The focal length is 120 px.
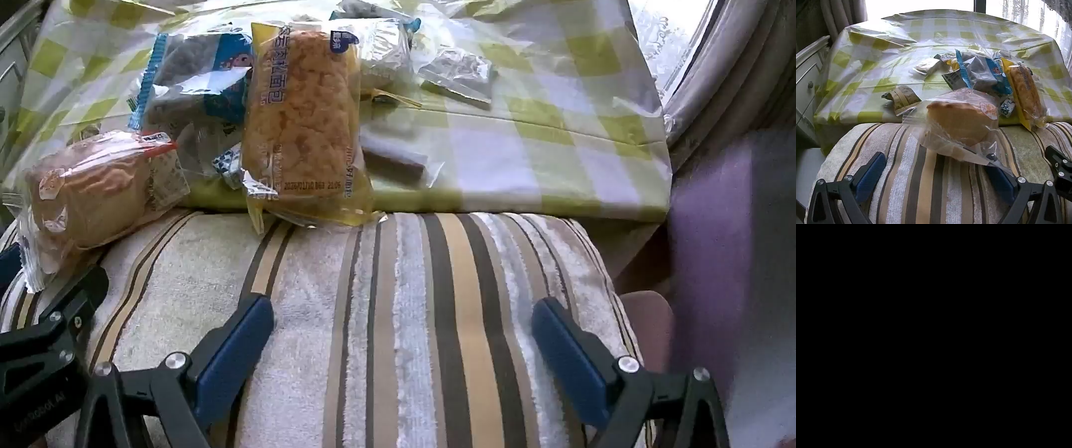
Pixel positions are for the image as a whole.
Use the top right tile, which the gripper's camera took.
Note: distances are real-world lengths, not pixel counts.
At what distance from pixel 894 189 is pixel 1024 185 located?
0.331 feet

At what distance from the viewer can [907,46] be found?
1.306ft

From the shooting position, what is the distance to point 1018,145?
113 mm

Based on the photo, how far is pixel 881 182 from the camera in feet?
0.275

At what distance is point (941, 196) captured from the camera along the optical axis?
0.246 feet

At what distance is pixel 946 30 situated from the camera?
42.9cm

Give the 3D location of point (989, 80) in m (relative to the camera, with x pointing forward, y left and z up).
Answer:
(0.159, -0.083, 0.049)

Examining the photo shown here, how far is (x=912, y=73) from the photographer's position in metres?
0.266

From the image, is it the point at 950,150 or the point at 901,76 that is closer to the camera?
the point at 950,150

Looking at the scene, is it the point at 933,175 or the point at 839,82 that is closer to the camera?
the point at 933,175

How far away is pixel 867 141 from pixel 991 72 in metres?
0.205

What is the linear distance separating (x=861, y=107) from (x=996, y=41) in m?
0.538

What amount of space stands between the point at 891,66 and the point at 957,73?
0.690 feet

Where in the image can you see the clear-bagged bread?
(960,121)

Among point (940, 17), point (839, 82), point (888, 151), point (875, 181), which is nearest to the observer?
point (875, 181)

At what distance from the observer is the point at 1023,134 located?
130 millimetres

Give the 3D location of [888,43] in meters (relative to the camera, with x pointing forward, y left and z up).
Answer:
(0.363, 0.167, 0.256)

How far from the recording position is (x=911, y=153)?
0.111 metres
